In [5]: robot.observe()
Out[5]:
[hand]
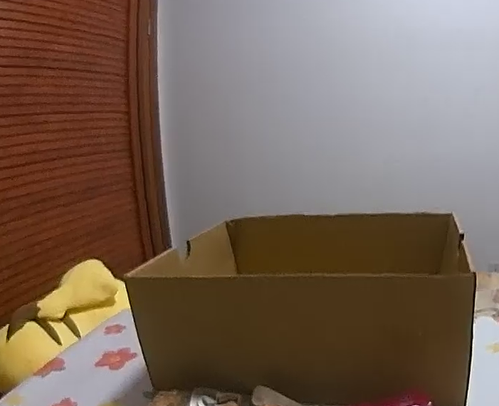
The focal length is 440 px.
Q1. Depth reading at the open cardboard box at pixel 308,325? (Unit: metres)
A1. ~0.34 meters

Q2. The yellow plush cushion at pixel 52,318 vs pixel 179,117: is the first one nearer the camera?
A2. yes

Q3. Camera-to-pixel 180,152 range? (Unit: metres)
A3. ~2.56 meters

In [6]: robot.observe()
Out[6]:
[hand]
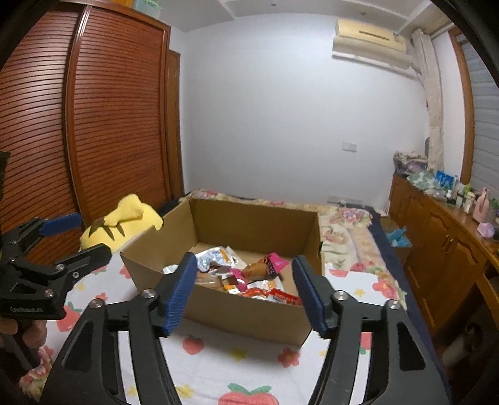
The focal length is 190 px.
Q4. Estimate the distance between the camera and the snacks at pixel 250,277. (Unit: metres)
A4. ~0.35 meters

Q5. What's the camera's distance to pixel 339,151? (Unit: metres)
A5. ~1.78 meters

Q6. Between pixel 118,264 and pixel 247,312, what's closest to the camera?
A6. pixel 247,312

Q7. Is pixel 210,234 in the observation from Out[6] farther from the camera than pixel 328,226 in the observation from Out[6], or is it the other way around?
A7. pixel 328,226 in the observation from Out[6]

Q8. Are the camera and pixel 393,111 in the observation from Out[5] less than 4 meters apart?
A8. yes

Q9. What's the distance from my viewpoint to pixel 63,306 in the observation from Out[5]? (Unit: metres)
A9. ~0.82 meters

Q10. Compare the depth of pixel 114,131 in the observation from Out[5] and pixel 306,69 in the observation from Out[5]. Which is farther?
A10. pixel 306,69 in the observation from Out[5]

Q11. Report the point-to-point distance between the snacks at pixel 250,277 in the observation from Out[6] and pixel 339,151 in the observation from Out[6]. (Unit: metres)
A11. ~1.89 meters

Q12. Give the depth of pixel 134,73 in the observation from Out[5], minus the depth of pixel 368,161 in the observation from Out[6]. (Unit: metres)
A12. -0.26 meters

